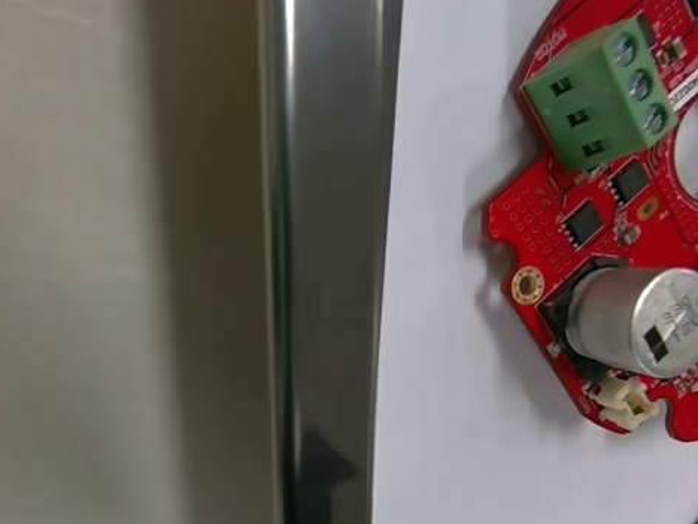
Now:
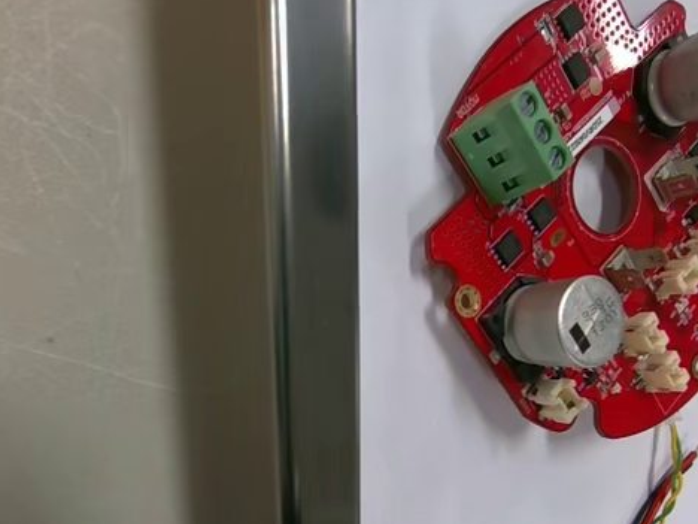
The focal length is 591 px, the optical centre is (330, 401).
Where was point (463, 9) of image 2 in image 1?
out of view
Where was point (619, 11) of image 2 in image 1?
out of view
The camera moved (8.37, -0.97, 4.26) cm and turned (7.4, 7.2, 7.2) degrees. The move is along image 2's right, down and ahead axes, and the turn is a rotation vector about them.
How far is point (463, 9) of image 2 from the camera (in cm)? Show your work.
Match in image 1: out of view, so can't triangulate
Depth ≈ 11.7 cm
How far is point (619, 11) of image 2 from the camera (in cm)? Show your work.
Match in image 1: out of view, so can't triangulate
Depth ≈ 13.1 cm
